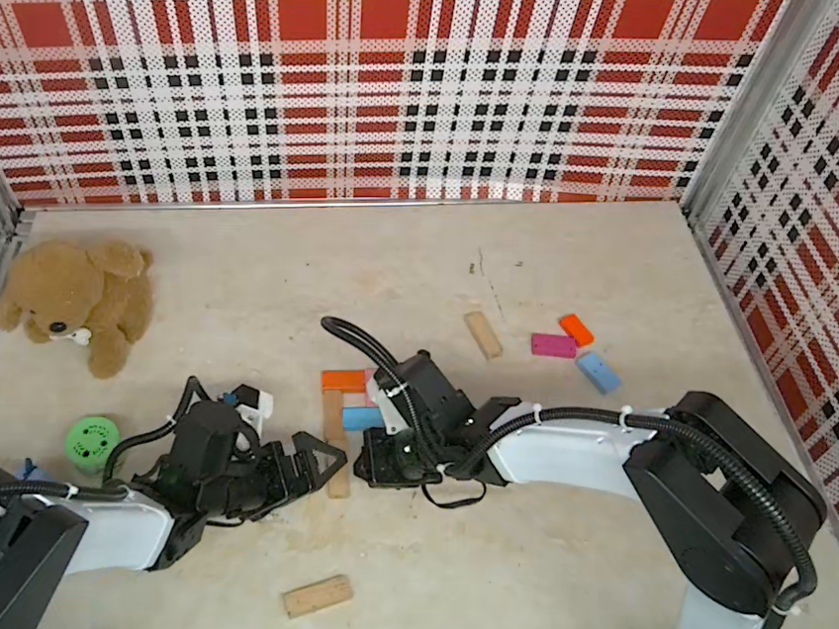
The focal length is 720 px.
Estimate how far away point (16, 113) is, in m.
1.119
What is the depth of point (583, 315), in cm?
108.5
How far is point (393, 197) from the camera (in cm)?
127.7
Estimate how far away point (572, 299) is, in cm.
111.1
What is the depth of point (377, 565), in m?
0.862
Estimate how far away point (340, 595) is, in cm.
83.4
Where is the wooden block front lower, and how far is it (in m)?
(317, 595), 0.830 m
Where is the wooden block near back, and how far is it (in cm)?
(489, 342), 105.6 cm
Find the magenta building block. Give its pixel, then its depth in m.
(539, 342), 1.053 m
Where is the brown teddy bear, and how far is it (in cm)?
(98, 298), 95.7 cm
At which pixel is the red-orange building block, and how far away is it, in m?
(571, 323), 1.079 m
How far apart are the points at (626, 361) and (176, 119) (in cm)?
77.0
